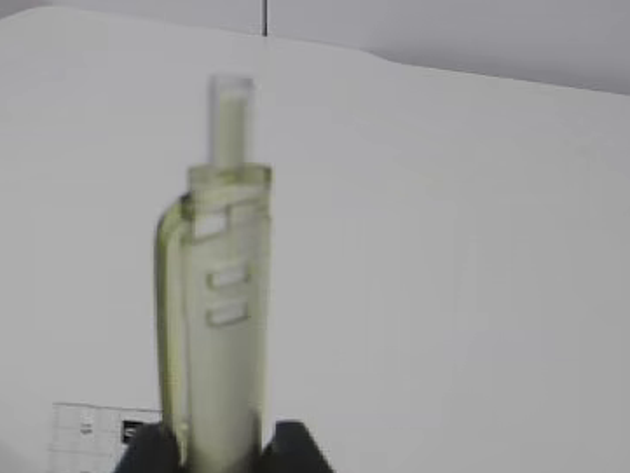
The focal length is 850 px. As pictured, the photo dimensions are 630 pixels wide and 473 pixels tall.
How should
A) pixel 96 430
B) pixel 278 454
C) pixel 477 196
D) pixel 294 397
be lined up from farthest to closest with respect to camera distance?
pixel 477 196 → pixel 294 397 → pixel 96 430 → pixel 278 454

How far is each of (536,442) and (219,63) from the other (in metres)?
0.539

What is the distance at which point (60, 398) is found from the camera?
0.389m

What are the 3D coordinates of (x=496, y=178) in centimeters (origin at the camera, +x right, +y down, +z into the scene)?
(12.2, -3.9, 60.0)

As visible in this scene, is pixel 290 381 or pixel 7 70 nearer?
pixel 290 381

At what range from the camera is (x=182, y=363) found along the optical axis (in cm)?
10.5

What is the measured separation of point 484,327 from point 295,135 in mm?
269

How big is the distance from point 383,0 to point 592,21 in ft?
0.609

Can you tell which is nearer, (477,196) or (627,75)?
(477,196)

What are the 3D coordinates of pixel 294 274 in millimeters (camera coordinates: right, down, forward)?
(-12, 22, 490)

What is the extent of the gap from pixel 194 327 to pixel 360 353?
0.328 metres

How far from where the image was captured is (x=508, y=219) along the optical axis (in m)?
0.551

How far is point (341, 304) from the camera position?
18.26 inches

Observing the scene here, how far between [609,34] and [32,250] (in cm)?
51.7

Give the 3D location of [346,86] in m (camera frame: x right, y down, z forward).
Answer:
(0.027, -0.131, 0.762)

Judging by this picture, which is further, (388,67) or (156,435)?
(388,67)

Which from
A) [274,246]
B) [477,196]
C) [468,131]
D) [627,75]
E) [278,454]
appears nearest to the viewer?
[278,454]

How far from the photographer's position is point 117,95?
740 millimetres

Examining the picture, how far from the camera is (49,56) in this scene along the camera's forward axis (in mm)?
833

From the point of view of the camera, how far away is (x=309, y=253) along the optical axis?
20.05 inches

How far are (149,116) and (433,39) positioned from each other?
11.32 inches

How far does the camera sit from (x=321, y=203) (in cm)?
56.7

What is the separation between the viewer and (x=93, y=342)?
0.428 metres
